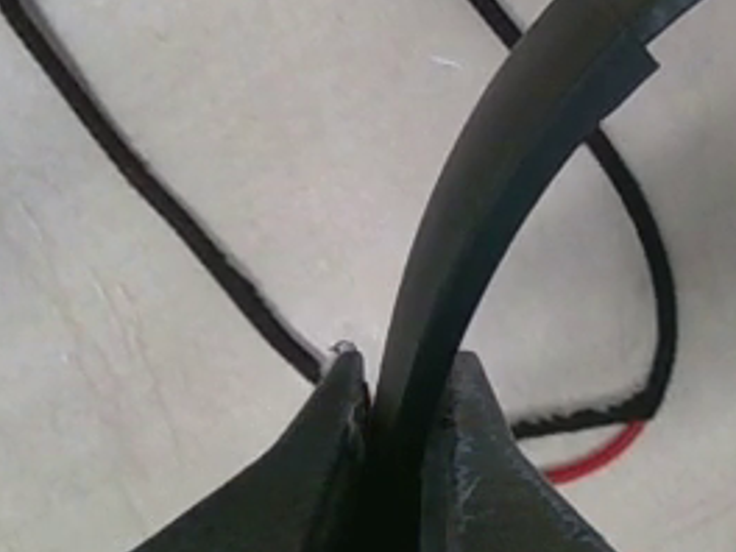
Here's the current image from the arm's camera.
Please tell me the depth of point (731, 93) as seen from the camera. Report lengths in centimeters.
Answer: roughly 26 centimeters
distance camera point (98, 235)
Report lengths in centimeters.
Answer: roughly 27 centimeters
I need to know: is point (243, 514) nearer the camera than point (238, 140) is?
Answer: yes
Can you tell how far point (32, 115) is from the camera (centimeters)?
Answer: roughly 26 centimeters
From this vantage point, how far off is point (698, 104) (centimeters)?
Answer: roughly 26 centimeters
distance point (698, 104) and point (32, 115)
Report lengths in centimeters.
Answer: roughly 14 centimeters
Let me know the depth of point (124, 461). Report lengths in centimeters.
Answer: roughly 28 centimeters
